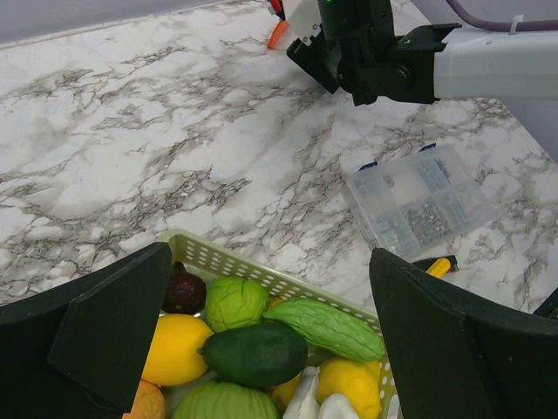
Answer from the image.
If you measured straight from the spot at pixel 41,189 to the spot at pixel 540,97 with a ruler, what would you get? Give it in cm. No need to be exact. Use a full sentence.

The distance from the spot at pixel 41,189 to the spot at pixel 540,97 is 52cm.

Could you tell me how far apart the spot at pixel 492,324 and the spot at pixel 402,179 really are? Give it in cm. No need to be exact. Use a full sentence.

The Euclidean distance from the spot at pixel 492,324 to the spot at pixel 402,179 measures 50cm.

Say the depth of the spot at pixel 402,179. Give it in cm. No need to be exact. Use a full sentence.

The spot at pixel 402,179 appears at a camera distance of 53cm.

Assess if the spot at pixel 534,50 is at a larger distance from the camera than the spot at pixel 41,189. Return a boolean.

false

camera to the spot at pixel 492,324 distance pls
Give it in cm. No need to be exact. Use a full sentence.

The range from the camera to the spot at pixel 492,324 is 7cm.

